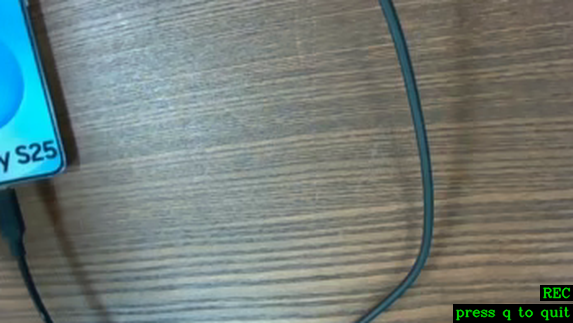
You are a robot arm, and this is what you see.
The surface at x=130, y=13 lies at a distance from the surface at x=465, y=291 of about 19 centimetres.
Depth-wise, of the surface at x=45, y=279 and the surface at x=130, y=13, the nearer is the surface at x=130, y=13.
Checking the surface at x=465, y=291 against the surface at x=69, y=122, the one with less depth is the surface at x=465, y=291.
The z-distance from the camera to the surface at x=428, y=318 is 23 centimetres.
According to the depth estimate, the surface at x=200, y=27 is 24 centimetres from the camera.
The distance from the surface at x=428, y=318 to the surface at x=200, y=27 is 16 centimetres.
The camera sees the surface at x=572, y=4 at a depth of 19 centimetres.
